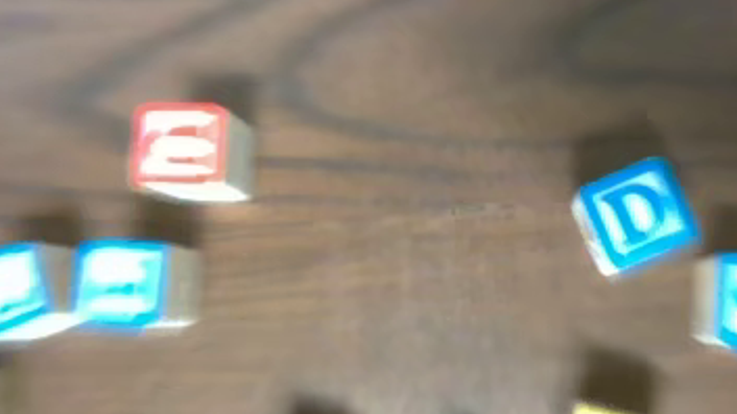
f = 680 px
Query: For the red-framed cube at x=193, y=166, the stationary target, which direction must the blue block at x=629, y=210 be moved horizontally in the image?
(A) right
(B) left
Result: (B) left
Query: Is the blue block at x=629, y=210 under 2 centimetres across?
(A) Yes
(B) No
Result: (B) No
